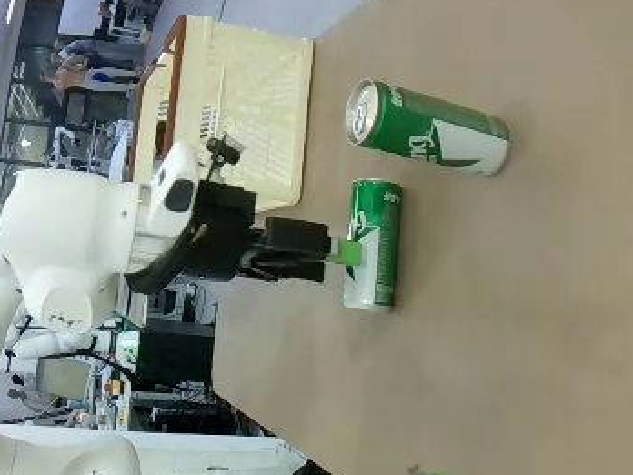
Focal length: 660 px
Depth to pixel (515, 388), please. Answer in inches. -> Around 19.4 inches
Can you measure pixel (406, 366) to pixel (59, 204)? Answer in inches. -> Around 14.6 inches
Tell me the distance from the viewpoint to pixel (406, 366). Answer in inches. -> Around 25.3 inches
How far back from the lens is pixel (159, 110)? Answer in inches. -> Around 43.9 inches
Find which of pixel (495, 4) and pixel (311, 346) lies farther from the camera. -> Pixel (311, 346)
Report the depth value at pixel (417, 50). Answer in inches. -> Around 27.6 inches
